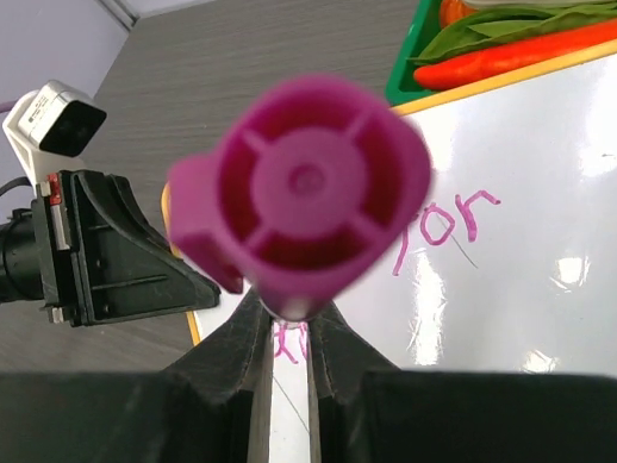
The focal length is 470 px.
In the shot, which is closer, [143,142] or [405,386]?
[405,386]

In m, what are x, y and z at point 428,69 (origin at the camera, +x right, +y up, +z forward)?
(0.084, 0.114, 0.331)

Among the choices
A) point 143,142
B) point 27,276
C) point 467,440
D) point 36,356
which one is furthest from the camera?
point 143,142

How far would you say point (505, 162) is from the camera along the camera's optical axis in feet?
0.71

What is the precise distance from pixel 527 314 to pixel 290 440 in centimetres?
16.2

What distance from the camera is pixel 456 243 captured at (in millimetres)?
231

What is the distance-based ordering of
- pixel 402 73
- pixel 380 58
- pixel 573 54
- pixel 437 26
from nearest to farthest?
pixel 573 54
pixel 402 73
pixel 437 26
pixel 380 58

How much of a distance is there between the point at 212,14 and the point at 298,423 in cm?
57.8

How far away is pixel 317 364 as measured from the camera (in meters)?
0.09

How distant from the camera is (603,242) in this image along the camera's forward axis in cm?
20.5

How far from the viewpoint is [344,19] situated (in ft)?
1.69

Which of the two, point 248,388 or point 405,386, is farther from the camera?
point 248,388

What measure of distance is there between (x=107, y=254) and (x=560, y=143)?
0.868ft

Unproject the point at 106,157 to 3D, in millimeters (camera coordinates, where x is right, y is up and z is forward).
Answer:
(-271, 99, 620)

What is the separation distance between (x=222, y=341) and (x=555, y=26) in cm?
30.4

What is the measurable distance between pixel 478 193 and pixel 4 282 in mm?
295

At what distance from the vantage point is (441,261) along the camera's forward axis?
235mm

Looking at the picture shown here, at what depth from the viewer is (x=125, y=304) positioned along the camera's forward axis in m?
0.30

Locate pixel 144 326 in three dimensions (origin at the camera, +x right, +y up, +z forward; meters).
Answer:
(-0.159, -0.093, 0.448)

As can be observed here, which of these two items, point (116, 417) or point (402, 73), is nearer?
point (116, 417)

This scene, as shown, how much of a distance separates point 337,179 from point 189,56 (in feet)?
2.15

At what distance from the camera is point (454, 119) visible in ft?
0.73

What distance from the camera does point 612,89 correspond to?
0.20 m
